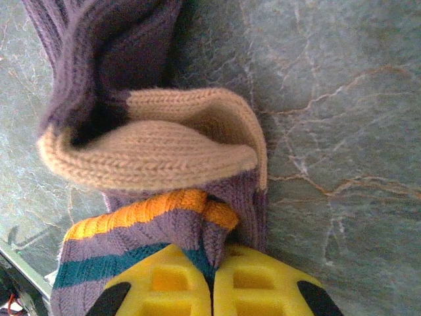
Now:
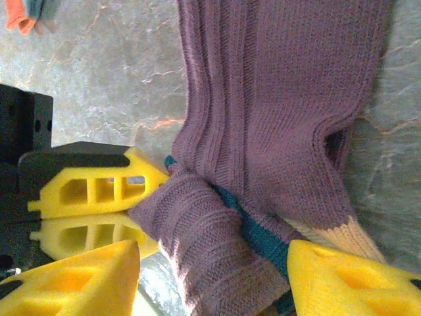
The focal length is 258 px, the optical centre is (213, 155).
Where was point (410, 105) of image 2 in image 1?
[349, 162]
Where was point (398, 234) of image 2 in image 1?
[369, 304]
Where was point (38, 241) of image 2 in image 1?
out of view
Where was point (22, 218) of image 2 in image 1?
out of view
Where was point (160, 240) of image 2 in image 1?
moved
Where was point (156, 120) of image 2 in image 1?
hidden
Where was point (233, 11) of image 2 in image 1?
moved
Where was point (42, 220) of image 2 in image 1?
out of view
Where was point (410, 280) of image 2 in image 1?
on the gripper
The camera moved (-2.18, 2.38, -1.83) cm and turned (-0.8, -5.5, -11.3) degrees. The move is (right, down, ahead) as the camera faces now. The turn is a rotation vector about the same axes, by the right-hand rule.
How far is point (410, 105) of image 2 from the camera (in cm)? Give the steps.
Match in image 1: (349, 162)
Lens distortion: small
Without the rotation = (349, 162) rotated by (0.8, 5.5, 11.3) degrees = (378, 189)
Parallax in y = 189 - 105 = 84 px
Pixels from centre = 189 - 155 = 34 px
Depth = (focal length × move down - pixels from centre × move ahead) / parallax = (258 × 2.38 - 34 × (-1.83)) / 84 = (614.04 - (-62.22)) / 84 = 676.26 / 84 = 8.1 cm
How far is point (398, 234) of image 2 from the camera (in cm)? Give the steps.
Match in image 1: (369, 304)
Lens distortion: small
Without the rotation = (369, 304) rotated by (0.8, 5.5, 11.3) degrees = (369, 339)
Parallax in y = 339 - 234 = 105 px
Pixels from centre = 339 - 155 = 184 px
Depth = (focal length × move down - pixels from centre × move ahead) / parallax = (258 × 2.38 - 184 × (-1.83)) / 105 = (614.04 - (-336.72)) / 105 = 950.76 / 105 = 9.1 cm
